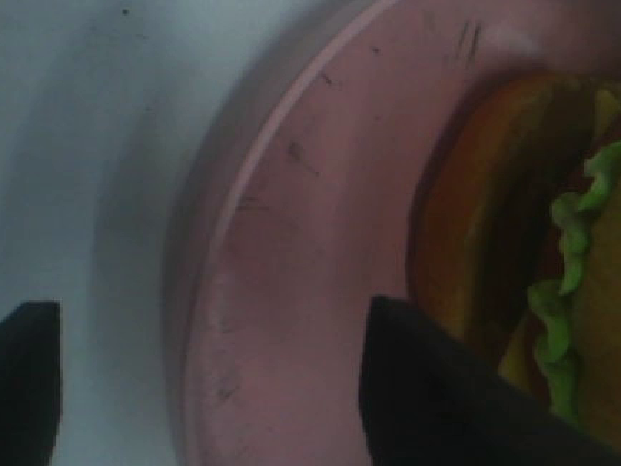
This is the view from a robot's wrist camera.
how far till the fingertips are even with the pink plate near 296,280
6.5 centimeters
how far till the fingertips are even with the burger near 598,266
3.6 centimeters
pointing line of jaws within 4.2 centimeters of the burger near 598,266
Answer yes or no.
no
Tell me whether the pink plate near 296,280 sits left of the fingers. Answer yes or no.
no
